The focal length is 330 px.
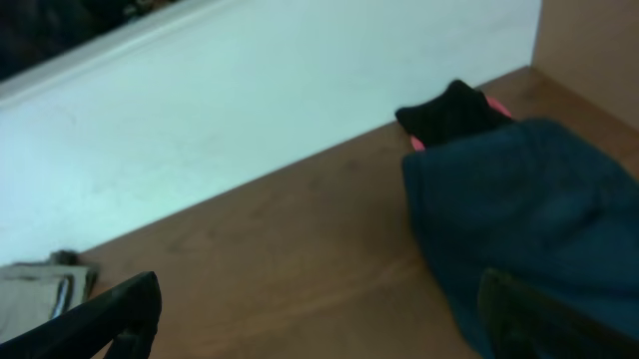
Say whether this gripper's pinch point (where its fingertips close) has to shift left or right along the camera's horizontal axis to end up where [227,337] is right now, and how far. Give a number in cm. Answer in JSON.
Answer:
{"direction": "left", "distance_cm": 14.5}

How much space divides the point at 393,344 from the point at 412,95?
48.1cm

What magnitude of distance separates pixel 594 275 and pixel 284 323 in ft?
1.331

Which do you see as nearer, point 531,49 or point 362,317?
point 362,317

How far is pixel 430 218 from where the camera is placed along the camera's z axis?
511mm

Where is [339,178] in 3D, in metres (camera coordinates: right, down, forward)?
(0.048, 0.000, 0.672)

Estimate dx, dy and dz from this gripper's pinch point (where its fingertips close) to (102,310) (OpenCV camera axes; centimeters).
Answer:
(-4.8, -0.5, -2.2)

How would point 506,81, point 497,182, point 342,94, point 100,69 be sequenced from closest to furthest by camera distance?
1. point 497,182
2. point 100,69
3. point 342,94
4. point 506,81

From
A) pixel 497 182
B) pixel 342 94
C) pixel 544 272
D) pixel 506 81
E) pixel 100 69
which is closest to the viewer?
pixel 544 272

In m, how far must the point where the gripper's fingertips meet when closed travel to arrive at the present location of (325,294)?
0.451

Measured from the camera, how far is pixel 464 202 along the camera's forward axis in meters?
0.488

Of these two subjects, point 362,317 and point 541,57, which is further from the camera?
point 541,57

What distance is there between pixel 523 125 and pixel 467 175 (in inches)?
5.15

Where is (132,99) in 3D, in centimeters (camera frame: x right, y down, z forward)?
(-31.9, -13.7, 55.6)

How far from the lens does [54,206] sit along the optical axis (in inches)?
26.40

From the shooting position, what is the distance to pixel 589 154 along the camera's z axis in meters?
0.445

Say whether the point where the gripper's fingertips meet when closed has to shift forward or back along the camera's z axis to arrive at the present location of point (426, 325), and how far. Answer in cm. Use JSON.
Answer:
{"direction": "forward", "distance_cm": 34.9}

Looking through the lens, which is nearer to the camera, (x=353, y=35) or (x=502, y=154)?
(x=502, y=154)

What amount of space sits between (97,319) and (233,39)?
0.531 m

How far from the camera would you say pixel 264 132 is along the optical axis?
66.0 cm

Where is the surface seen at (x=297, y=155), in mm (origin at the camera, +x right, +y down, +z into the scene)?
(-43, -51, 721)

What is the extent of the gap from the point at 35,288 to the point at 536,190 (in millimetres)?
919

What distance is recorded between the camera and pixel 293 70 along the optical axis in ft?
1.920

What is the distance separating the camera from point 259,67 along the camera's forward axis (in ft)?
1.864

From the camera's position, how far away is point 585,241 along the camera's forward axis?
1.189 feet

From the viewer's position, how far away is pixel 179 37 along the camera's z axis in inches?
20.00

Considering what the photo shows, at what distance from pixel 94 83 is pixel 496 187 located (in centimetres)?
65.2
